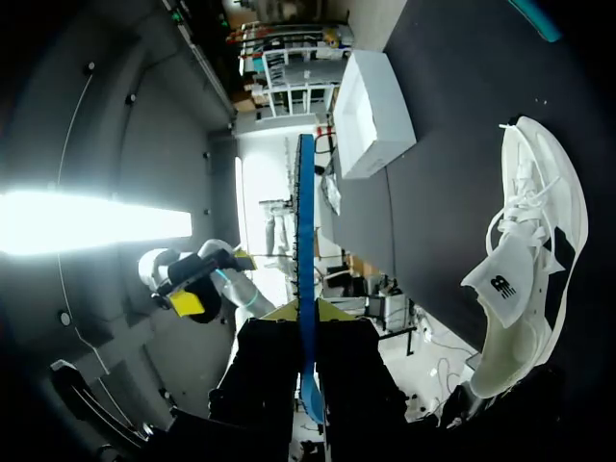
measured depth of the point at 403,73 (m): 0.34
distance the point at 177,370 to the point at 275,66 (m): 5.22
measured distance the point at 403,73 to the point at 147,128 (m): 3.42
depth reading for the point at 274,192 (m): 4.78
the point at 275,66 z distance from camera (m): 2.65
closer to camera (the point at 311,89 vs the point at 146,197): point at 146,197
